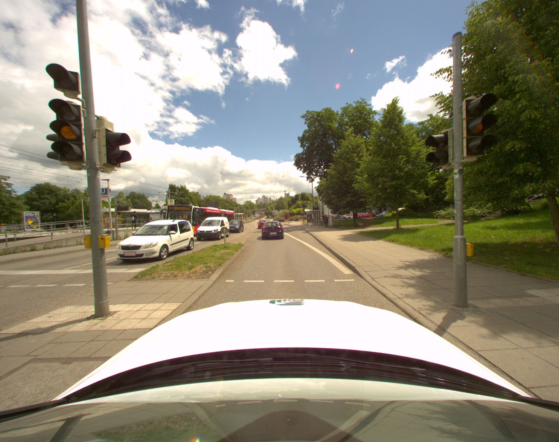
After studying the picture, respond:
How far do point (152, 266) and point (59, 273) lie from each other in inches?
98.4

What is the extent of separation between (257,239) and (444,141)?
46.4 ft

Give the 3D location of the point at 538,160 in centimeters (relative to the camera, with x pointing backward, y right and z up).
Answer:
(-567, 712, 163)

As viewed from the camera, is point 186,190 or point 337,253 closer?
point 337,253

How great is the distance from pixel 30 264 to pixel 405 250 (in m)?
14.3

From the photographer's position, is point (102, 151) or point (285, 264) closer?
point (102, 151)

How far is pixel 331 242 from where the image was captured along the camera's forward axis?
12.0 m

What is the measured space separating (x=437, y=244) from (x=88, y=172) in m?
10.4

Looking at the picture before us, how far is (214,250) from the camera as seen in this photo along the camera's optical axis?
9.89 metres

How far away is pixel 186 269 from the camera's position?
6004 millimetres

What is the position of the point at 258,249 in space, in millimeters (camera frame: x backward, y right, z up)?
(-10904, -1070, -1450)

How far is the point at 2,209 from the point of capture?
82.2 ft

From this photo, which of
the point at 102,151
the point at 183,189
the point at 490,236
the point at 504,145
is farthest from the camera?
the point at 183,189

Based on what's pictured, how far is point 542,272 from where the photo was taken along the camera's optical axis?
431cm

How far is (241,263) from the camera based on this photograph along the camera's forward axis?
24.2 feet

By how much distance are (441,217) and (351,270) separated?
81.3ft

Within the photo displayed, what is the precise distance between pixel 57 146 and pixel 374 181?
51.7 feet

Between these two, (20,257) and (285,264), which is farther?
(20,257)

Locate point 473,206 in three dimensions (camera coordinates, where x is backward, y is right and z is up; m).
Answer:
(-5.56, 5.19, 0.39)

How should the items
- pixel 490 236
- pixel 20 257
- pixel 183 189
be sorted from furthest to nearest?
pixel 183 189 → pixel 20 257 → pixel 490 236

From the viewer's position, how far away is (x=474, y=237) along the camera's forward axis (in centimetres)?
823

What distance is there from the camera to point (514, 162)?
525cm

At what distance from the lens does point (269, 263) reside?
7302 millimetres
